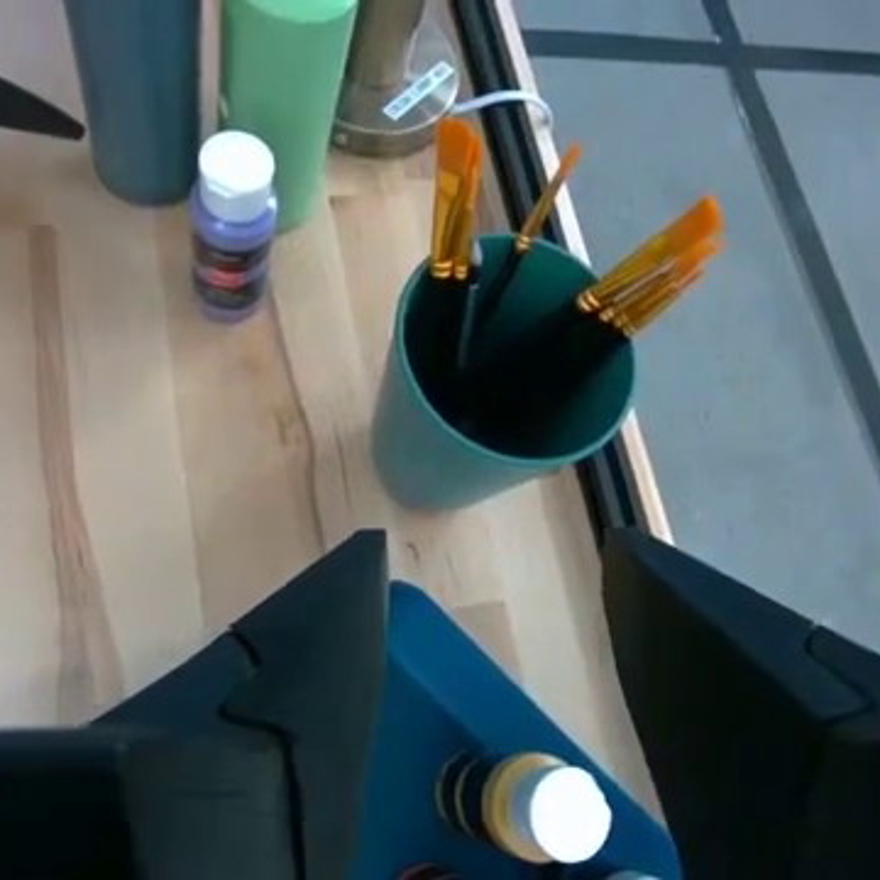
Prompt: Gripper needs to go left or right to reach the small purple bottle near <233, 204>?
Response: left

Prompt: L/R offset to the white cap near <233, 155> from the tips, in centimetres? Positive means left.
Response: 8.6

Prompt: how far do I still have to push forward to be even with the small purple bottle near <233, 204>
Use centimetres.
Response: 20.9

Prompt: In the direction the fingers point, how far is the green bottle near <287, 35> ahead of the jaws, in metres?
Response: 0.217

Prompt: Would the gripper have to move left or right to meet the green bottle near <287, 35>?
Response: left

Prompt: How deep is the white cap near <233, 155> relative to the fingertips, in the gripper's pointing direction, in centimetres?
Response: 21.2

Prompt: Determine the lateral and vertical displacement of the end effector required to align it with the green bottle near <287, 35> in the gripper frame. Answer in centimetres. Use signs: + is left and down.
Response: (6.4, -9.0)

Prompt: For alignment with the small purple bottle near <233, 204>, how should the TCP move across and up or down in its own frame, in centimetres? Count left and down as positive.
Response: (8.6, -3.3)

